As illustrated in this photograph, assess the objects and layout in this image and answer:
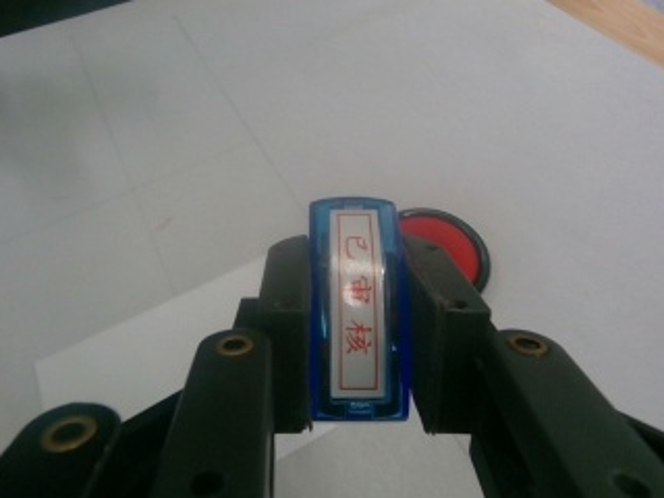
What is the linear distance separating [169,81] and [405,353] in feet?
1.159

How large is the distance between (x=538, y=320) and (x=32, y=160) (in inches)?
13.90

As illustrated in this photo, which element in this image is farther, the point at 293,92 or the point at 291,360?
the point at 293,92

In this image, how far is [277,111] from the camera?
341 mm

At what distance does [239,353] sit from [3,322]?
25.4cm

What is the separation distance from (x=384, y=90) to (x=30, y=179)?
269 mm

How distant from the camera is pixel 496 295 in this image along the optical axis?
0.250 metres

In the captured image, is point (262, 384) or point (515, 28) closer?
point (262, 384)

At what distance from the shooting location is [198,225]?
283 millimetres

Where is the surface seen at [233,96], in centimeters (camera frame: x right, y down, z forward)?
(-7.8, -12.0, 35.2)

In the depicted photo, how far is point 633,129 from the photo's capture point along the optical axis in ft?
1.044

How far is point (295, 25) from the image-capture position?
1.317 ft

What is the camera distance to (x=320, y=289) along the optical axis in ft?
0.280

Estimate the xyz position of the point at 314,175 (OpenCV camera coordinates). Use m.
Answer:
(-0.012, -0.050, 0.304)

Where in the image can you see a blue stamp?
[362, 312]

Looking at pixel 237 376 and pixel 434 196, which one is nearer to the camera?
pixel 237 376

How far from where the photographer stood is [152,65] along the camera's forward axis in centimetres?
37.8

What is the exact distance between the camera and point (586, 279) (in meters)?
0.255
